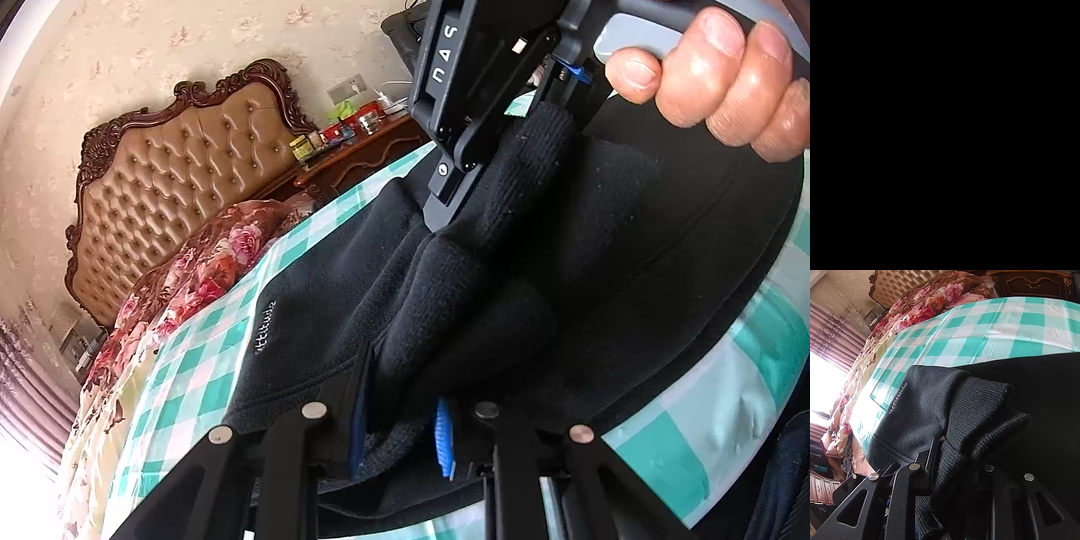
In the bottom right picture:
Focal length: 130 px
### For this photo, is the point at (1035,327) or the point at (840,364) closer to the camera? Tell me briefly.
The point at (1035,327) is the nearer one.

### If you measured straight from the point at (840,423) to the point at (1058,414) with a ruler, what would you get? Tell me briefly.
About 1157 mm apart.

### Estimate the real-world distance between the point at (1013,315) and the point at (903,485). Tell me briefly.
Roughly 382 mm.

